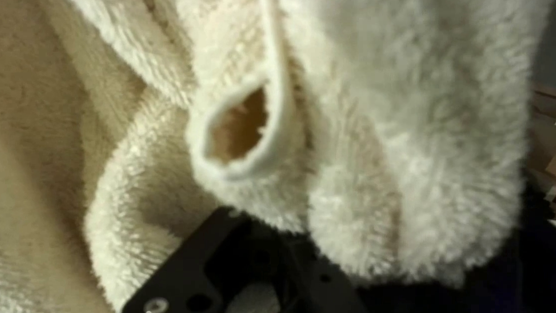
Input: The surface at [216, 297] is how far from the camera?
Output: 0.088 m
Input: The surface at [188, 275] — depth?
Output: 0.094 m
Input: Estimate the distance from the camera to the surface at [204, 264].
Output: 0.097 m
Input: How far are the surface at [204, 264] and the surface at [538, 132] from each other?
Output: 2.369 m
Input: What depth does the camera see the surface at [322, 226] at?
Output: 0.093 m
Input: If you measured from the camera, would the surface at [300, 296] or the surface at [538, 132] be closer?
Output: The surface at [300, 296]
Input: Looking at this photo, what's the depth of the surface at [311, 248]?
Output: 0.102 m
